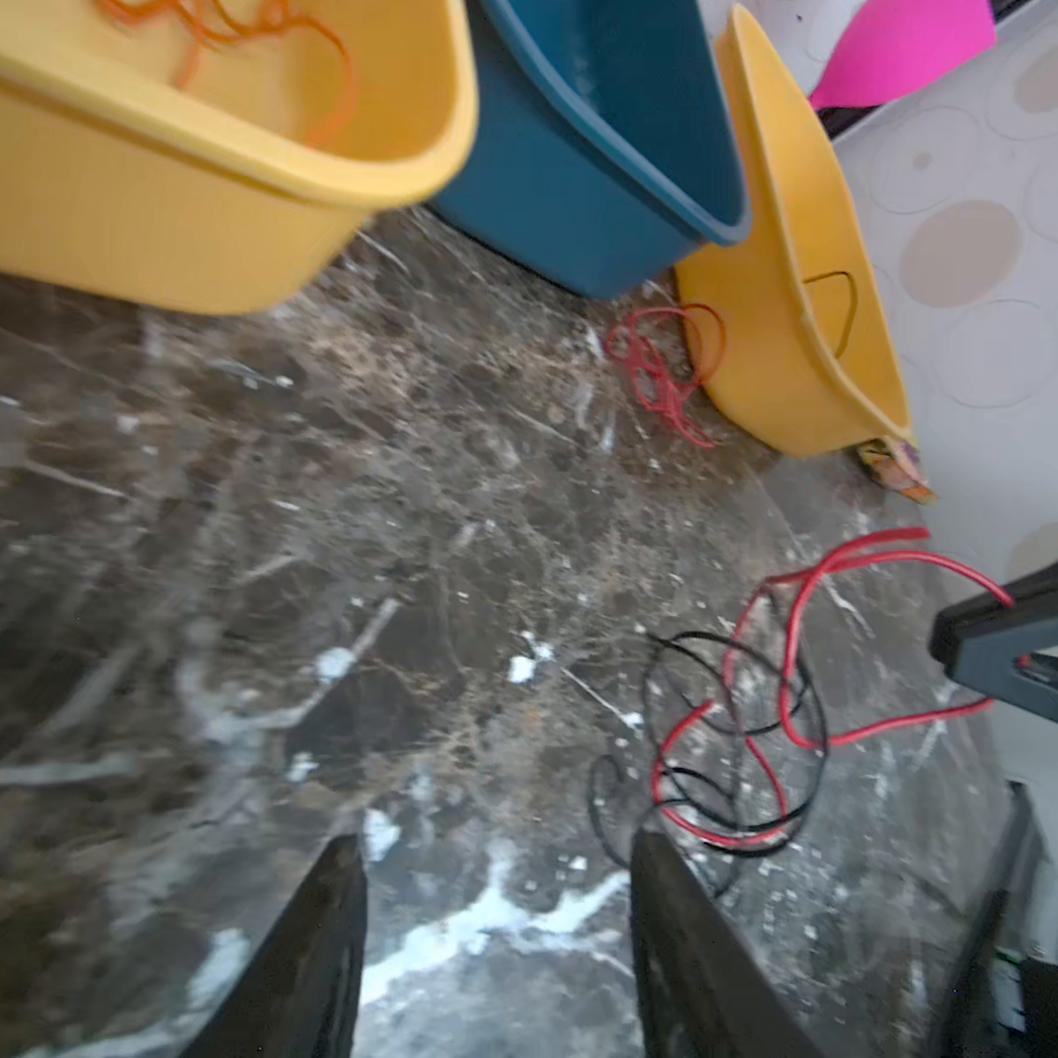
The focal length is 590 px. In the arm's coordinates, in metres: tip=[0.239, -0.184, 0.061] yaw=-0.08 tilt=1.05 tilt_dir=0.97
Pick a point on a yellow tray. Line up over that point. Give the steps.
Yellow tray: pixel (806, 383)
Spot straight below the gripper: (323, 848)
Error right in the image ~ 0.208 m
Error up in the image ~ 0.183 m
Image right, in the arm's axes = (cos(yaw), sin(yaw)) = (cos(-0.08), sin(-0.08)) = (0.997, -0.080)
Image up, in the arm's axes = (-sin(yaw), cos(yaw)) = (0.080, 0.997)
Move = error right * image right + error up * image up = 0.208 * (0.997, -0.080) + 0.183 * (0.080, 0.997) = (0.222, 0.166) m
Goal = tip + move = (0.239, -0.184) + (0.222, 0.166) = (0.461, -0.018) m
Length of the move = sqrt(0.222**2 + 0.166**2) = 0.277 m
Already lined up (within 0.02 m)? 0.277 >= 0.02, so no
